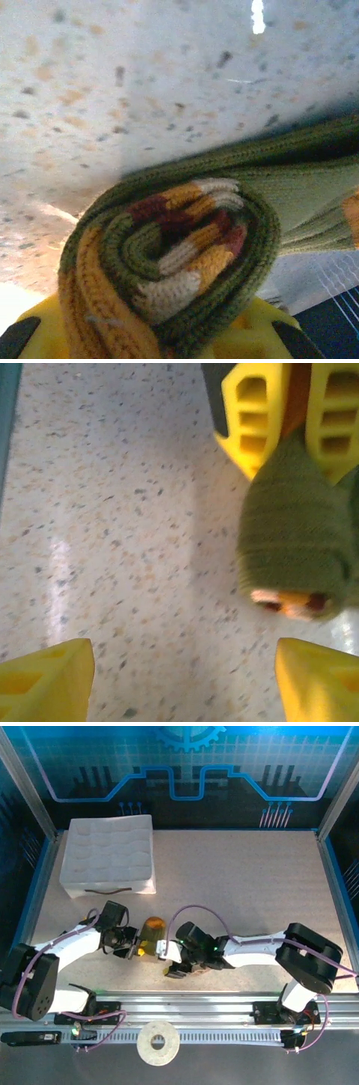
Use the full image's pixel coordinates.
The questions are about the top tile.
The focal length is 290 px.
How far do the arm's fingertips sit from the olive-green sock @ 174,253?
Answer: 0.030 m
